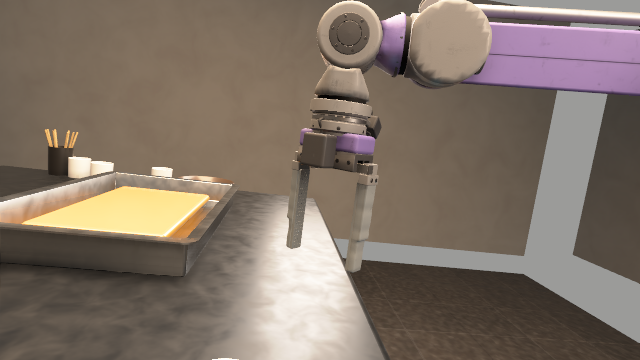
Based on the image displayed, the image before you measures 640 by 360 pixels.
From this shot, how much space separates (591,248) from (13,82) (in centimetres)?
717.0

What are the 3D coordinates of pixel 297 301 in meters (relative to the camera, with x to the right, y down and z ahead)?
(-0.045, 0.246, 0.742)

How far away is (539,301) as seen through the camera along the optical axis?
3.268 meters

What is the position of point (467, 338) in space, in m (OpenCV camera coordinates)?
(0.986, 1.059, 2.453)

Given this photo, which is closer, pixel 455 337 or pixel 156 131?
pixel 455 337

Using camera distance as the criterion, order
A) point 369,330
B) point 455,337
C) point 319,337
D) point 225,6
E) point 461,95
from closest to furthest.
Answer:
point 319,337 < point 369,330 < point 455,337 < point 225,6 < point 461,95

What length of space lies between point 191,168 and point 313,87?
1.668 meters

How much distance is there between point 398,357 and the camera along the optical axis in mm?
2133

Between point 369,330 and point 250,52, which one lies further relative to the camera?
point 250,52

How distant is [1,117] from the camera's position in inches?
153.78

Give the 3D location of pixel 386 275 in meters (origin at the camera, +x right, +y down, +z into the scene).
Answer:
(0.621, 0.892, 3.430)

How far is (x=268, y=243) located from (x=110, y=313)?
1.701 feet

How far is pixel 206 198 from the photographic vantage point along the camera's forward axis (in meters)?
1.370

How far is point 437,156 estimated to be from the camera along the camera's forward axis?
445.2cm

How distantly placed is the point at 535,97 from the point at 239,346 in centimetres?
494.6

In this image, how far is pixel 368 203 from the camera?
0.394m

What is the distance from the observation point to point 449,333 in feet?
8.167

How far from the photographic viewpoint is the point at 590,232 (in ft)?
16.104

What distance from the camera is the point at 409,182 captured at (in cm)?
446.1

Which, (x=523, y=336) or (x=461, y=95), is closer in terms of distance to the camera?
(x=523, y=336)

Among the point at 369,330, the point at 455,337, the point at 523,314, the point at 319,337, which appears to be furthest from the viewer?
the point at 523,314

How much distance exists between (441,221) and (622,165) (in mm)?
2350

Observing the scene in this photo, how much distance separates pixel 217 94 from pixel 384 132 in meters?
1.963
